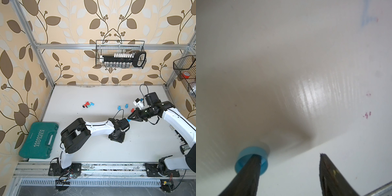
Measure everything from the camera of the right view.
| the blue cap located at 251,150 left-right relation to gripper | left |
